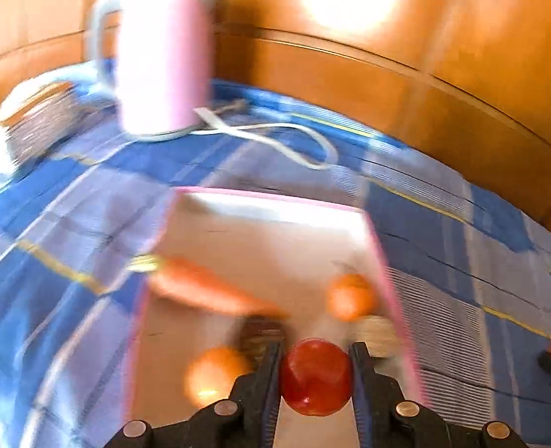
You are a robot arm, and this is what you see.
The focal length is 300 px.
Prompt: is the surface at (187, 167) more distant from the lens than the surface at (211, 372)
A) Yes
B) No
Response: A) Yes

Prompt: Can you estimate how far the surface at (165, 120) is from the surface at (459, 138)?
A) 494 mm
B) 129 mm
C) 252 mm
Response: A) 494 mm

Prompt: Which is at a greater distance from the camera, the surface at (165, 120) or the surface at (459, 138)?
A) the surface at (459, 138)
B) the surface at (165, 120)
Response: A) the surface at (459, 138)

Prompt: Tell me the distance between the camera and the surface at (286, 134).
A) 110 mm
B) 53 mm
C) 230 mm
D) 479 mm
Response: D) 479 mm

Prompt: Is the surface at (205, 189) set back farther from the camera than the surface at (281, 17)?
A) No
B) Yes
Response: A) No

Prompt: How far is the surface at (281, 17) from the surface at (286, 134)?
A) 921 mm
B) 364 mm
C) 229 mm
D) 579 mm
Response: C) 229 mm

